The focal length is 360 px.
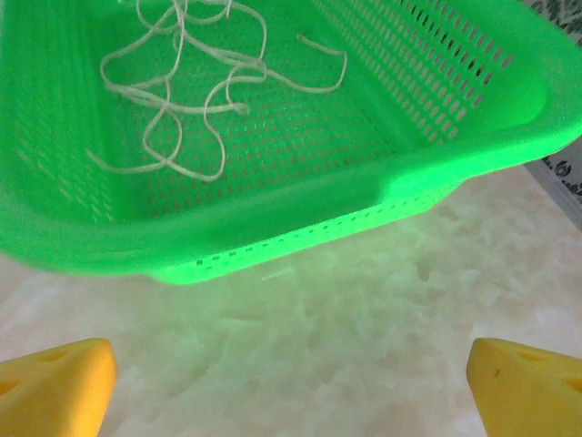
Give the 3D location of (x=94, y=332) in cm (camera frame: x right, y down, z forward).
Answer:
(-9.7, 5.4, 17.4)

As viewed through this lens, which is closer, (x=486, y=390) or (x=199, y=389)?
(x=486, y=390)

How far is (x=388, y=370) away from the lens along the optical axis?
6.83 inches

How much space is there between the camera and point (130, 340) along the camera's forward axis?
17.3 centimetres

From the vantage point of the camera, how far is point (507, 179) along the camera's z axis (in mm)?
253

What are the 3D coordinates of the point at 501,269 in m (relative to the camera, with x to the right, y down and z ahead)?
(0.125, 0.028, 0.211)

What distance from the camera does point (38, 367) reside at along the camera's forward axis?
0.074 m

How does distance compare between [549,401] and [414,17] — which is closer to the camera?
[549,401]

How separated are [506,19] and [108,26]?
0.313 meters

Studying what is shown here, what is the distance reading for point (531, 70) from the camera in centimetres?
17.2

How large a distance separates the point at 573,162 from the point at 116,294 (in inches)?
13.76

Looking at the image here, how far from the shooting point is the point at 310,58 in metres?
0.310

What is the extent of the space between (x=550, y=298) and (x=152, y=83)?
304mm

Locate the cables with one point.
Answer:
(182, 100)

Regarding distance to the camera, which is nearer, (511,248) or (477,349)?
(477,349)

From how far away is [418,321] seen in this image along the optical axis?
189 mm

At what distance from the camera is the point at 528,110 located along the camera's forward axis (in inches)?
6.36

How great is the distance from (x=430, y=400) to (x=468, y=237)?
10.3 cm
